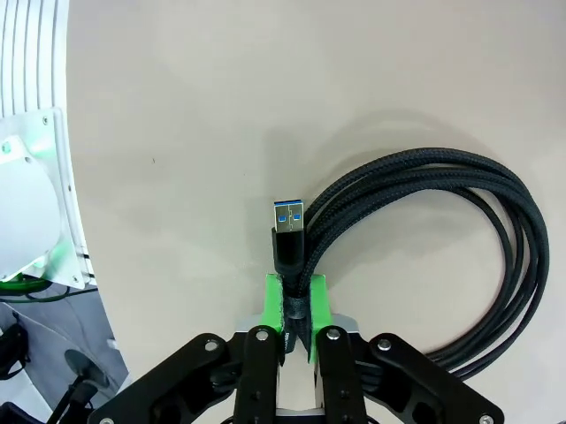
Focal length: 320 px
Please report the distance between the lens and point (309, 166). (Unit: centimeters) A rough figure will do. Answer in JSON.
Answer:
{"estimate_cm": 14}
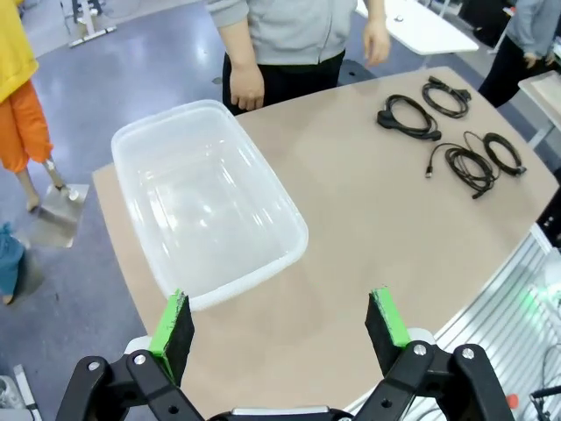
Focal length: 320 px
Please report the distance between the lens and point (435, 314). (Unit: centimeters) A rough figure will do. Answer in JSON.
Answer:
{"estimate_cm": 51}
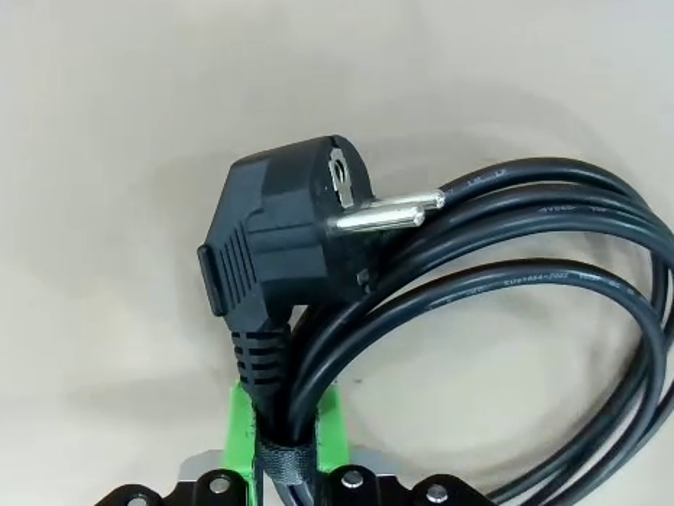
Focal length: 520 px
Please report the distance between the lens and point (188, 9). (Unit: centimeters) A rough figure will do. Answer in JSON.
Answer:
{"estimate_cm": 12}
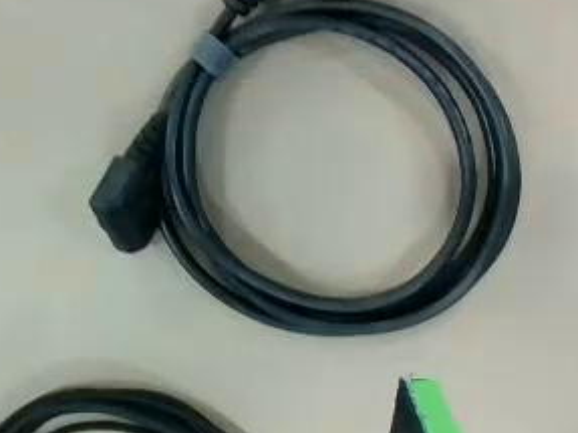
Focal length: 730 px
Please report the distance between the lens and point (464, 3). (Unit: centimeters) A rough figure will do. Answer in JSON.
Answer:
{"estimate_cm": 30}
